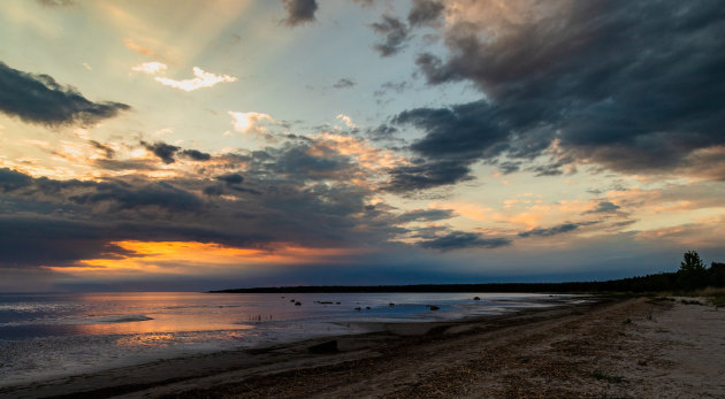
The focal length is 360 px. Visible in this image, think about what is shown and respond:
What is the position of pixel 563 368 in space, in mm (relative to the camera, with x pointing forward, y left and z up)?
(13859, -7725, -6508)

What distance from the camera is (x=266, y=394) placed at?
45.8ft

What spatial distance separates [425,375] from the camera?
14453 mm

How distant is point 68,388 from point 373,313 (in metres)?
61.0

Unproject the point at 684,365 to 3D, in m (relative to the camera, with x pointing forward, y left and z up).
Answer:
(13.66, -12.19, -6.28)

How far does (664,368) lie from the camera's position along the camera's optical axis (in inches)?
519

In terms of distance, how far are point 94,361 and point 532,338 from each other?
98.9 ft

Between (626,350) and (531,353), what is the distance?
432cm

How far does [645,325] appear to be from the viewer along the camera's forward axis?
26688mm

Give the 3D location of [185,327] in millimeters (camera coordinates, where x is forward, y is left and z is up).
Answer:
(49500, 24271, -17551)

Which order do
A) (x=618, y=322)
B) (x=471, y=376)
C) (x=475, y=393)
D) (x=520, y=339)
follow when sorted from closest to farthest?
(x=475, y=393), (x=471, y=376), (x=520, y=339), (x=618, y=322)

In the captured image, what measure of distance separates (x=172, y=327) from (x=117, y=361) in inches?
1050

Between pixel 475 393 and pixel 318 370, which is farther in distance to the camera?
pixel 318 370

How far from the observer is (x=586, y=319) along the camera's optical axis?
35750 mm

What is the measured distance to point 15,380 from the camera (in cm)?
2033

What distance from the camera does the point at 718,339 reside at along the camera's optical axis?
1947cm

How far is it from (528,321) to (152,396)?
39474 mm

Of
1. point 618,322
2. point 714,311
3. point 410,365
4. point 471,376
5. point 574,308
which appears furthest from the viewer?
point 574,308

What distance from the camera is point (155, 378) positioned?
65.0 ft

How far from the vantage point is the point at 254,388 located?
1555 cm

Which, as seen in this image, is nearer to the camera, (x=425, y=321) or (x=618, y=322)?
(x=618, y=322)

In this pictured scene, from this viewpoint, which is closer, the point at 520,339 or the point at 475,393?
the point at 475,393

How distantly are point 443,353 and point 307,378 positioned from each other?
27.4 feet
